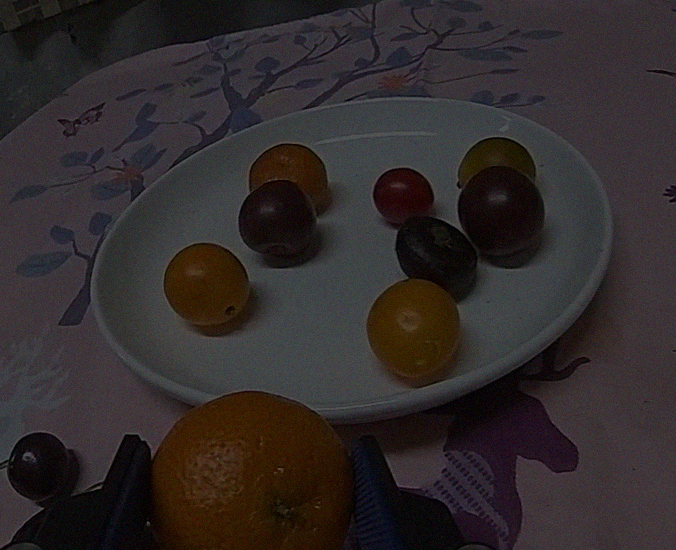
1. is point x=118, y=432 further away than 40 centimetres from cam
no
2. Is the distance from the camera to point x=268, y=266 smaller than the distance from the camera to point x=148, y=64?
yes
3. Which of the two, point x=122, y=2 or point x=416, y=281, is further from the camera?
point x=122, y=2
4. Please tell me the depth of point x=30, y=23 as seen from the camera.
around 118.0 centimetres
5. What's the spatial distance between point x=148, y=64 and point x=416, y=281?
around 59.1 centimetres
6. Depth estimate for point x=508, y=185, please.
around 24.3 centimetres
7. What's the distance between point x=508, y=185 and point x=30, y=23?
around 138.8 centimetres
